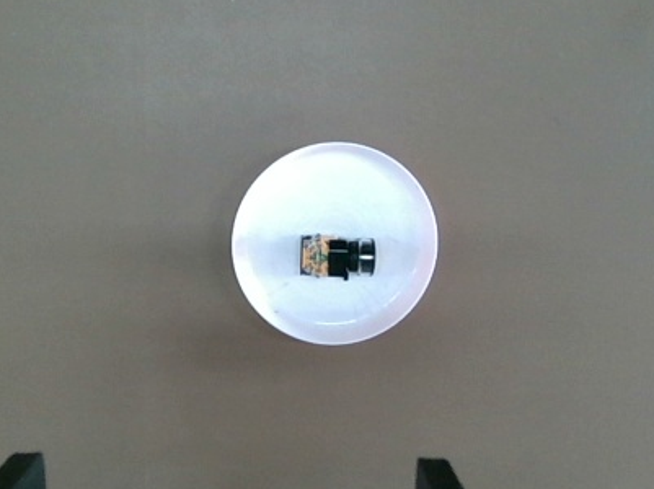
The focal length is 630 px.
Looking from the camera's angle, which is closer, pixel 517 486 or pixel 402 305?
pixel 402 305

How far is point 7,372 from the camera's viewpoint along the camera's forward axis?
573 mm

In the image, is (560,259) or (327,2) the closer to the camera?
(327,2)

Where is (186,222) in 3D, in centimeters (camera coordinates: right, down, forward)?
(-12.8, -2.0, 56.9)

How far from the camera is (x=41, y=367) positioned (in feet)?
1.887

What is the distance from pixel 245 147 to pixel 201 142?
4.0 cm

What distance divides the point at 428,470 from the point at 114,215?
0.476 metres

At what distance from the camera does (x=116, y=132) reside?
1.804ft

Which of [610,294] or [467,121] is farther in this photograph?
[610,294]

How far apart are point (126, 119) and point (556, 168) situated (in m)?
0.392

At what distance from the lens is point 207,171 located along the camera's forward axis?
0.563 meters

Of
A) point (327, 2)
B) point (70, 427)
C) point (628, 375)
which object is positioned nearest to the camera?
point (327, 2)

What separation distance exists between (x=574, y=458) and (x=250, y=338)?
1.122 ft

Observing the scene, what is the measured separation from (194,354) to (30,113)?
0.264 m

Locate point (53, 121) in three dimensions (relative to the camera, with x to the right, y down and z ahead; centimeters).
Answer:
(-24.3, -10.9, 54.3)

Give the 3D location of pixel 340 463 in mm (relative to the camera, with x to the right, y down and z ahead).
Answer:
(12, 214, 617)

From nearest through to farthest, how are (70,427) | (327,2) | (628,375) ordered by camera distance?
(327,2)
(70,427)
(628,375)

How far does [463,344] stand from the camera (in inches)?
24.04

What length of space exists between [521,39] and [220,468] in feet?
1.592

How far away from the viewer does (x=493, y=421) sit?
62.5 cm

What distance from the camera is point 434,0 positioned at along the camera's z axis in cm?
55.8

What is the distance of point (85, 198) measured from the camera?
556mm

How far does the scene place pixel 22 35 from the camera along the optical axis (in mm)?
528
